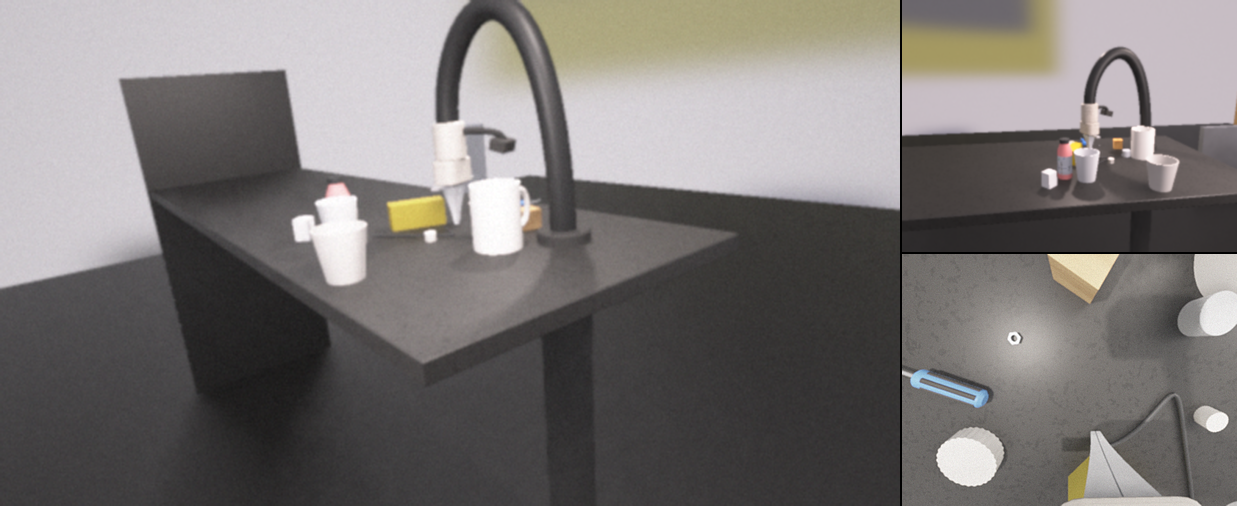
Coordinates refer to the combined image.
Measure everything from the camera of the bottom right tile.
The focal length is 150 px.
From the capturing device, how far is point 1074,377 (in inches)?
5.68

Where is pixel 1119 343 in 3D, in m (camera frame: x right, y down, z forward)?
(0.047, -0.033, 0.136)

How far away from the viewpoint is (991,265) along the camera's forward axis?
0.392ft

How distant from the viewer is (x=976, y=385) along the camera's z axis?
14.5cm

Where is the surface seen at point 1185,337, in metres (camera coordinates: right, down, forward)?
(0.107, -0.040, 0.135)

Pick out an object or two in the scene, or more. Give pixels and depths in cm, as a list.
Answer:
- screwdriver [948, 388]: 12.7 cm
- cap [1211, 419]: 14.0 cm
- cube [1081, 271]: 9.0 cm
- nut [1011, 336]: 13.1 cm
- cylinder [1209, 315]: 10.9 cm

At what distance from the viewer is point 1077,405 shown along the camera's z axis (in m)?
0.152

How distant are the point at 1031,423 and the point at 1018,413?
1.7 cm

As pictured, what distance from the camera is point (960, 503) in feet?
0.608

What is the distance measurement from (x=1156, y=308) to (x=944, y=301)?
185 millimetres

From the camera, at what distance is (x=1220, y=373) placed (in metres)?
0.144

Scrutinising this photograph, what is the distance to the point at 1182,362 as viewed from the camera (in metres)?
0.141

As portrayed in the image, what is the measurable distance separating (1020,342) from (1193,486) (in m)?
0.264

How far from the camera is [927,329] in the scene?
0.432 ft
